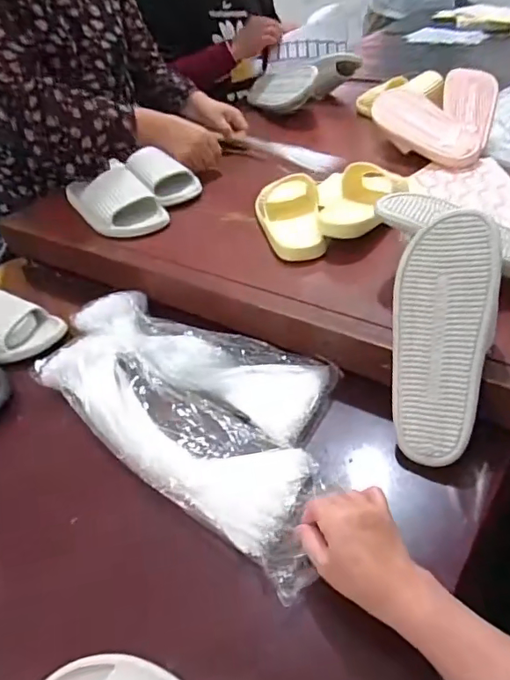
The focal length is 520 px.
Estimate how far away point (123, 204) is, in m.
0.90
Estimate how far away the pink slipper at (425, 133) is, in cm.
102.1
